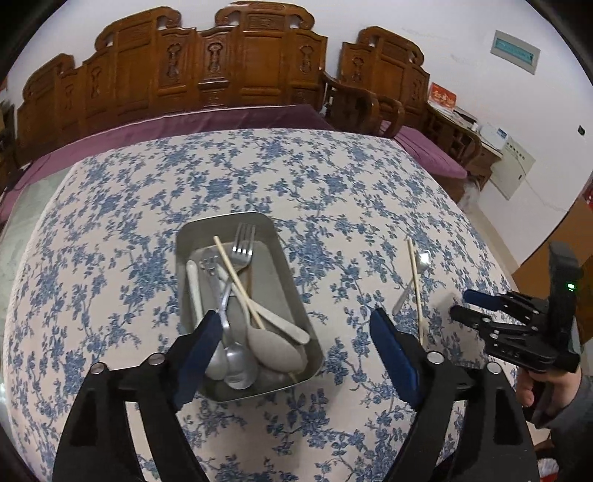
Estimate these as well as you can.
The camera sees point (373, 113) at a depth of 67 centimetres.
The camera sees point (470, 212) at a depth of 148 centimetres.
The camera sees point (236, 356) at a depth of 21 centimetres.
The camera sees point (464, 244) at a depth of 41 centimetres.
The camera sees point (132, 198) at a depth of 34 centimetres.
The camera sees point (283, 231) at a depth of 35 centimetres.
